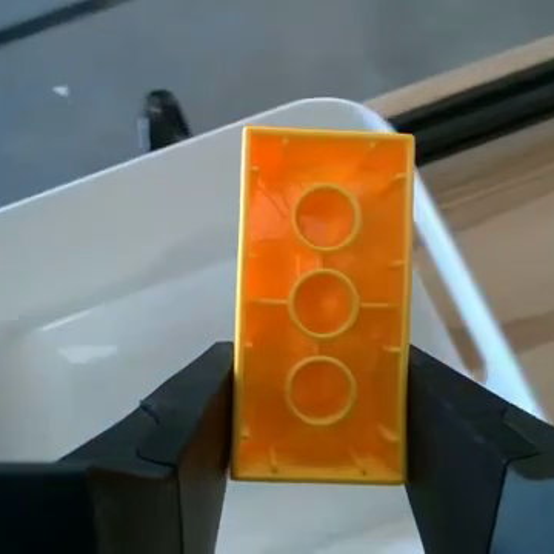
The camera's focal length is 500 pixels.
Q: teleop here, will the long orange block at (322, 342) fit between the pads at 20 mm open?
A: No.
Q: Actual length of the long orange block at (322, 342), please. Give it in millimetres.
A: 62 mm.
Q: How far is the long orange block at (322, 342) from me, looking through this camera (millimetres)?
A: 88 mm.
